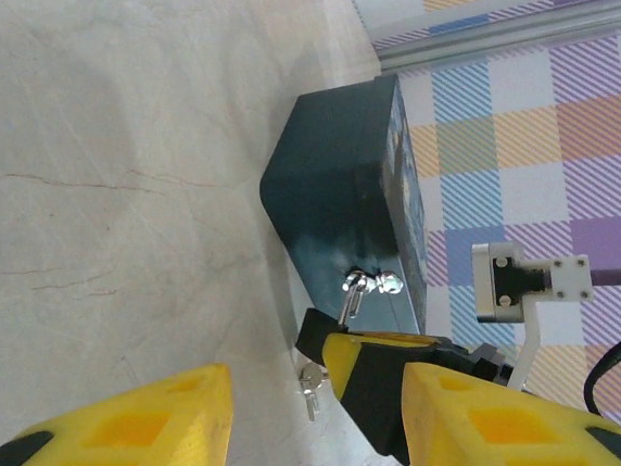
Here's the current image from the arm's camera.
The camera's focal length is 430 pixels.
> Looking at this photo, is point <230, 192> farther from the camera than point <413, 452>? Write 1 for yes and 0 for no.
1
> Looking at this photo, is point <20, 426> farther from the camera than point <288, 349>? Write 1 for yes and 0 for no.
0
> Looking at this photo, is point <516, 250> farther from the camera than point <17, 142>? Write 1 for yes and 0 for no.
1
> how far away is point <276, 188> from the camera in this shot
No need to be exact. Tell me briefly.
Somewhere near 249 millimeters.
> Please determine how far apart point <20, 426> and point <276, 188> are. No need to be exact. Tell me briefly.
Just about 166 millimeters.
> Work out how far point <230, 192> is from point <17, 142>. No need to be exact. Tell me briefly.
Best guess: 112 millimeters.
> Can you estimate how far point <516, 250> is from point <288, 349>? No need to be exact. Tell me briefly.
149 millimeters
